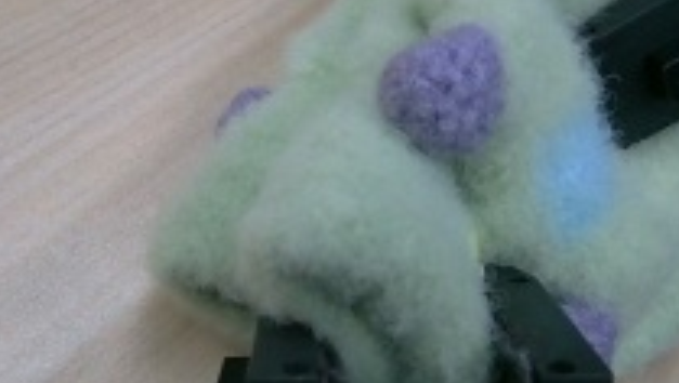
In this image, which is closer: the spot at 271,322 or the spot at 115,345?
the spot at 271,322

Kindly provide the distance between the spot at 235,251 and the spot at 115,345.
1.4 inches

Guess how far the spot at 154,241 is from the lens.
4.5 inches

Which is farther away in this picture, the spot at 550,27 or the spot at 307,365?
the spot at 550,27

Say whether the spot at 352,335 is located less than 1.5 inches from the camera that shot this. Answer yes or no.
no

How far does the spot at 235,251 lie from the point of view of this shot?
3.3 inches

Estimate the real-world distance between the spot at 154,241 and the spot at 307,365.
2.0 inches

